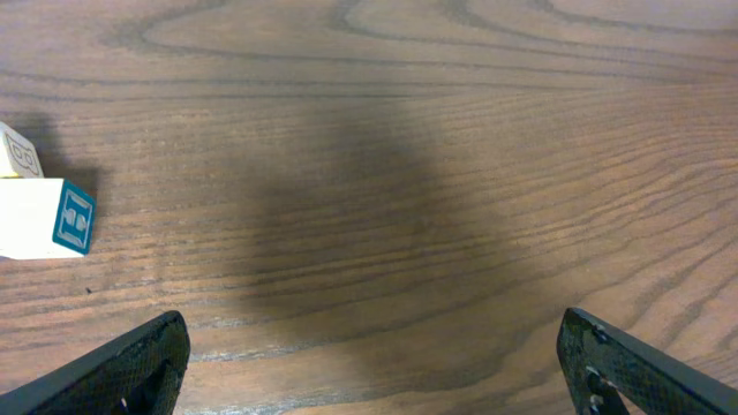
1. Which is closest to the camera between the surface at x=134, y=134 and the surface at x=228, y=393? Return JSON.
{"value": "surface at x=228, y=393"}
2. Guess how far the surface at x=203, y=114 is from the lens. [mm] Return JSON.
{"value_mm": 224}
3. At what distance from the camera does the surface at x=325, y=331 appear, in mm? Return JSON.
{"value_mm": 194}
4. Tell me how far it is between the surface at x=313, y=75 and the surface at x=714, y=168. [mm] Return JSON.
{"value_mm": 306}
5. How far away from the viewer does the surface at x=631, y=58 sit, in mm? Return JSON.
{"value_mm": 307}
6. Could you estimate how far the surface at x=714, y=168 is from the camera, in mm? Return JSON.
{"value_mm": 281}
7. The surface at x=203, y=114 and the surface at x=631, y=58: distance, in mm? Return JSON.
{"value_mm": 335}
